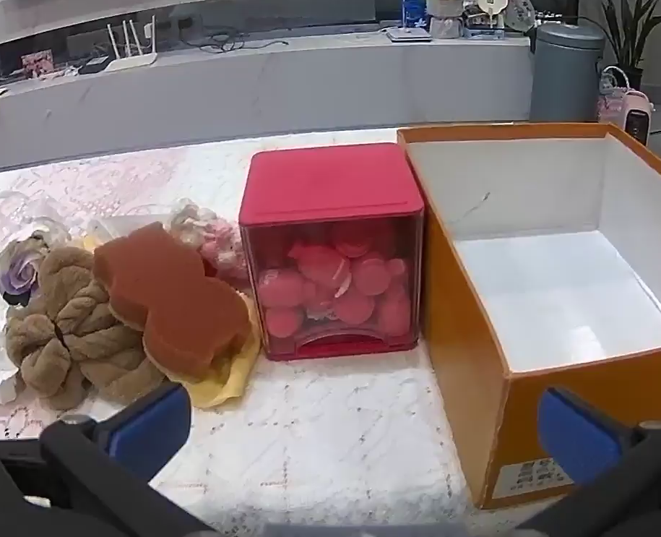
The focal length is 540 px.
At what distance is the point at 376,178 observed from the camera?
14.12 inches

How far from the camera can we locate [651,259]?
1.275ft

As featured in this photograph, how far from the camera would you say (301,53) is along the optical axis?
170.6 centimetres

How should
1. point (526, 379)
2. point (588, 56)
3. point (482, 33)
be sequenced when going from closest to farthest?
point (526, 379)
point (588, 56)
point (482, 33)

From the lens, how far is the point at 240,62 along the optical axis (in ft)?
5.638

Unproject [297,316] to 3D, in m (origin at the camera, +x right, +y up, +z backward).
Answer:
(-0.022, -0.031, -0.357)

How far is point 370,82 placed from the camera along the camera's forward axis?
5.792 ft

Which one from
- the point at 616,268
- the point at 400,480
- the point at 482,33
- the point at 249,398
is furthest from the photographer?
the point at 482,33

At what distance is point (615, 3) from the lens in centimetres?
176.8

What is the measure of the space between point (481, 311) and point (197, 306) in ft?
0.598

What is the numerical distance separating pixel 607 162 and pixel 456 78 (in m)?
1.427

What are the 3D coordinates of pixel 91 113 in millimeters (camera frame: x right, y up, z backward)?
(-884, 562, -1795)

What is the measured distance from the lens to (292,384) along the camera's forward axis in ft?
1.174

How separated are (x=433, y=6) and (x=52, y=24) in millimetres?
1490

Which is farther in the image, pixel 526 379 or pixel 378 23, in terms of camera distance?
pixel 378 23

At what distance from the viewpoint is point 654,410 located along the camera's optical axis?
222 mm

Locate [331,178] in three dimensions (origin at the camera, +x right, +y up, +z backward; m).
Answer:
(0.000, 0.061, -0.363)

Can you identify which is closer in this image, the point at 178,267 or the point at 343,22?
the point at 178,267

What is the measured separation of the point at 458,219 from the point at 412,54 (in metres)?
1.414

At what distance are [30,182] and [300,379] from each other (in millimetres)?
583

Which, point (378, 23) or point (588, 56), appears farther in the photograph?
point (378, 23)

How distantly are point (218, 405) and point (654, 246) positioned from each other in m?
0.355

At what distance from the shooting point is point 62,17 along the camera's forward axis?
1.797m
